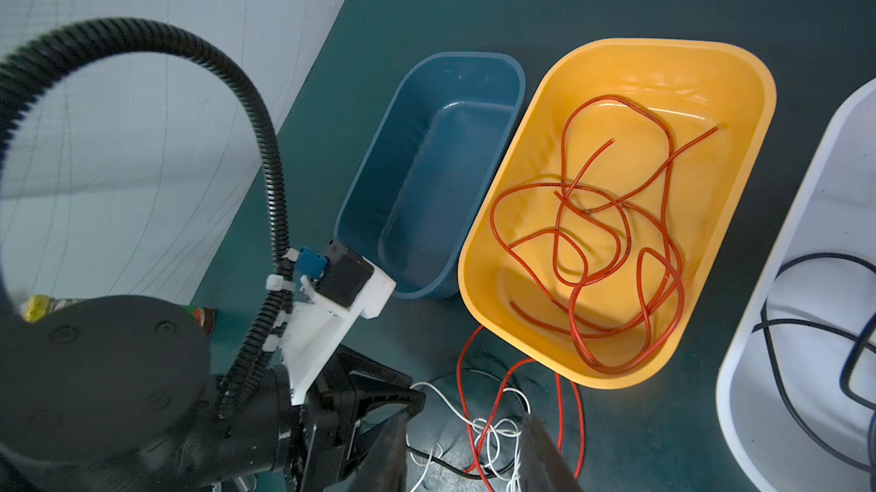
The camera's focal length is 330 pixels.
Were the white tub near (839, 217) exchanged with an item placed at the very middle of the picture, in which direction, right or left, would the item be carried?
right

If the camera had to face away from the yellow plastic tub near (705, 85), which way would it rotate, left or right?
left

